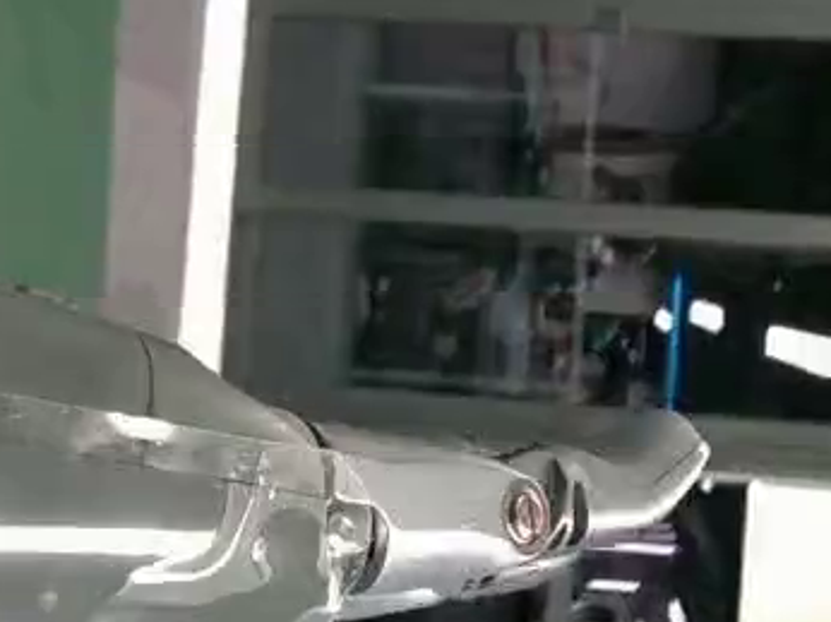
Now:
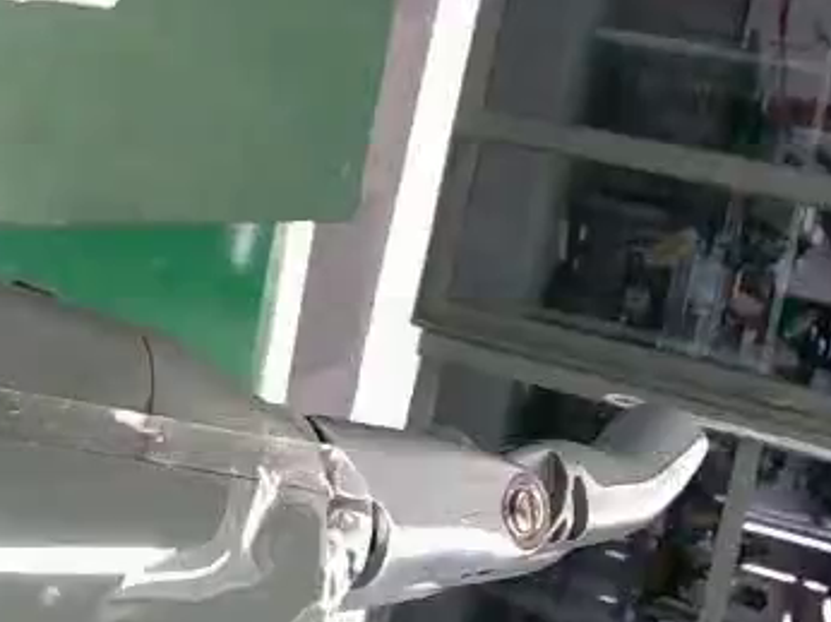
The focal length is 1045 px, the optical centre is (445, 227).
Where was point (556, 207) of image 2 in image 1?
[351, 265]
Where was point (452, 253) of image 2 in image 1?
[253, 326]
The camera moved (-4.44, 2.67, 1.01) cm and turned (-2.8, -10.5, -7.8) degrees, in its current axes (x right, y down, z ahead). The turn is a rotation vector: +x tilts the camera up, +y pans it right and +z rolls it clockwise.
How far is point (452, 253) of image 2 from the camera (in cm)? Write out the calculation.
In image 1: (253, 326)
Lens distortion: small
Corrected for the turn = (253, 326) rotated by (2.8, 10.5, 7.8) degrees = (438, 260)
Shift in x = 438 − 452 = -14 px
Pixels from centre = 438 − 445 = -7 px
Depth = (focal length × move right − pixels from centre × move ahead) / shift = (1045 × (-4.44) − (-7) × 1.01) / (-14) = (-4639.8 − (-7.07)) / (-14) = -4632.73 / (-14) = 330.9 cm
